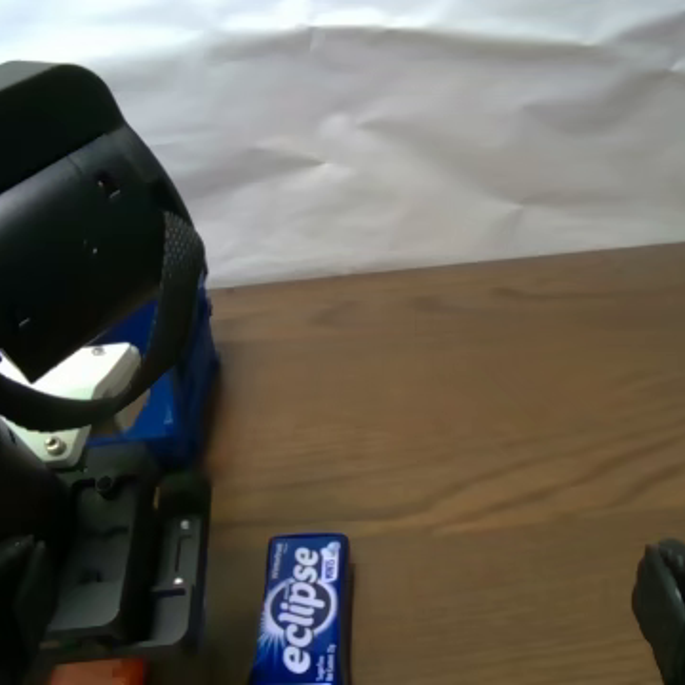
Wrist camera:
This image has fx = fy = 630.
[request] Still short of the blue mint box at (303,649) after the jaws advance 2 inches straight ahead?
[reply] Yes.
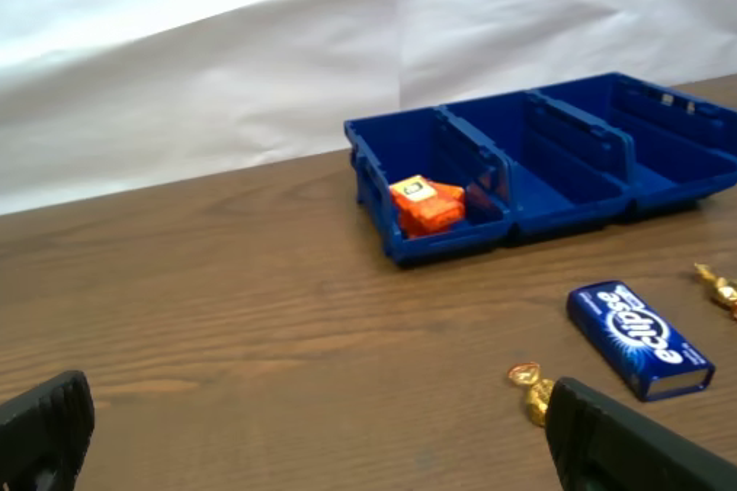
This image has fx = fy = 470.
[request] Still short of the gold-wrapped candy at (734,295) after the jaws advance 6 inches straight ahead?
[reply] Yes.
